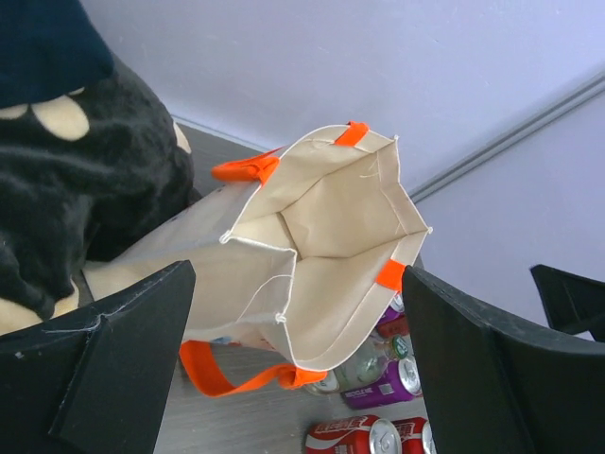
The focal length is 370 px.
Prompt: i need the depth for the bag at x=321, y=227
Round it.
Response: 58cm

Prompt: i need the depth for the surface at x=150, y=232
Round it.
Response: 40cm

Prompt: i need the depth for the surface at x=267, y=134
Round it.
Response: 70cm

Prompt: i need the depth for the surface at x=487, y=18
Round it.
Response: 57cm

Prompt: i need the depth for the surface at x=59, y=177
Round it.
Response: 31cm

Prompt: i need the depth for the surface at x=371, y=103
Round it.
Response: 68cm

